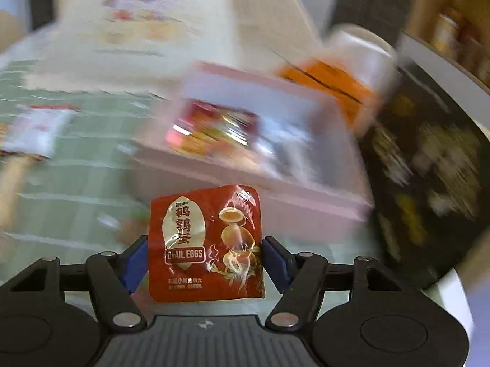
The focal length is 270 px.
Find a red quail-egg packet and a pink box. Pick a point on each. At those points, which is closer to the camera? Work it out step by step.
Red quail-egg packet: at (205, 246), depth ≈ 12.6 cm
Pink box: at (250, 154), depth ≈ 28.8 cm
Depths: 12.6 < 28.8
Closer: red quail-egg packet
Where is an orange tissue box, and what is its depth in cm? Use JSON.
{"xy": [332, 83], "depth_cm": 34.2}
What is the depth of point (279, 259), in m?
0.10
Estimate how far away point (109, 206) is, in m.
0.24
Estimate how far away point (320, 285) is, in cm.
7.2
